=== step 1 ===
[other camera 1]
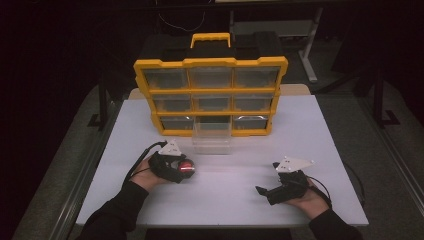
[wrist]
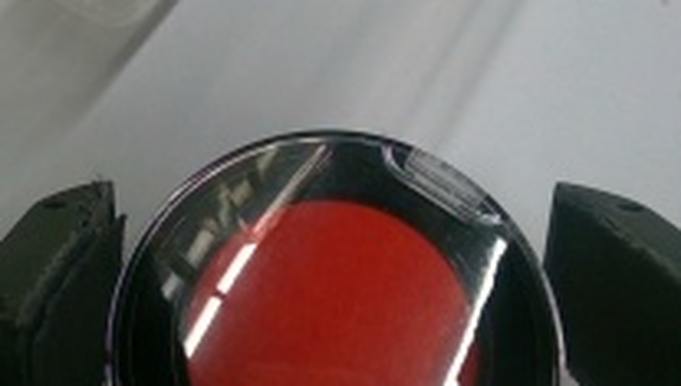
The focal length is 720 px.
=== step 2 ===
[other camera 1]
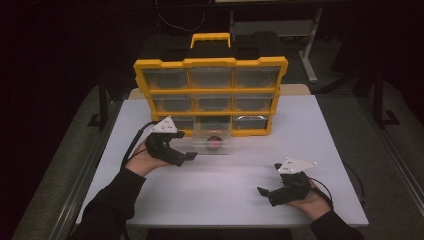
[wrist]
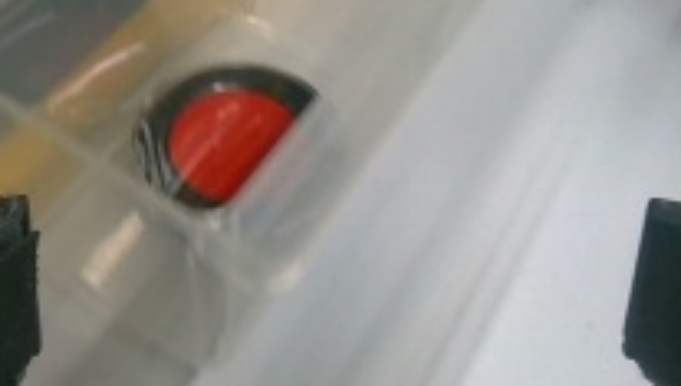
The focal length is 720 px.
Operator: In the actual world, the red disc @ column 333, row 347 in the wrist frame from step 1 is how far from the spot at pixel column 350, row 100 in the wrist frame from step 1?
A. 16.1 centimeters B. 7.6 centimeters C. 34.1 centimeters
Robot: B
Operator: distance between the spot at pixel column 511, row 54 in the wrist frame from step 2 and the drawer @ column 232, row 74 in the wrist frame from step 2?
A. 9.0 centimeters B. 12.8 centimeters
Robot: B
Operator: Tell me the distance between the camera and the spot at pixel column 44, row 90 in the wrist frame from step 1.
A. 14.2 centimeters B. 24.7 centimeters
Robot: A
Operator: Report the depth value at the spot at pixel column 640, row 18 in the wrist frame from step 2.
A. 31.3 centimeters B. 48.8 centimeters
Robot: A
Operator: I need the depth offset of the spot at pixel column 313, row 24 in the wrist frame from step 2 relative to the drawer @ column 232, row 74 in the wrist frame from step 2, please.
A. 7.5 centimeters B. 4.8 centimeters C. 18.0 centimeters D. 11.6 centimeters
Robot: A
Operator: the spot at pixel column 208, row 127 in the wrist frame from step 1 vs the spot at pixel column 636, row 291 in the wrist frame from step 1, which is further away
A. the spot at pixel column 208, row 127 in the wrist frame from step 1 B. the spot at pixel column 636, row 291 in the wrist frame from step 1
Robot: A
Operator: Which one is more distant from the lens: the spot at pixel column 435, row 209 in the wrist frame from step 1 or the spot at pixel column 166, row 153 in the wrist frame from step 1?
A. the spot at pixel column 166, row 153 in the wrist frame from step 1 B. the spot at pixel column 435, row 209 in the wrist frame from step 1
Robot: A
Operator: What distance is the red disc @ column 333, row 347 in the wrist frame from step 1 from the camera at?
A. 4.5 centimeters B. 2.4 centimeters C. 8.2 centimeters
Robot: C
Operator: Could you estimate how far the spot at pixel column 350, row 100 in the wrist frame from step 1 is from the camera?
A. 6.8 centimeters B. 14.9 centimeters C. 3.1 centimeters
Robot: B
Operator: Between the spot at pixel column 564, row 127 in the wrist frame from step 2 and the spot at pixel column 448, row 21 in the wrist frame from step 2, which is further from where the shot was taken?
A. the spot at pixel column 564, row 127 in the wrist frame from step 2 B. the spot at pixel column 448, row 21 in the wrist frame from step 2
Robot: A
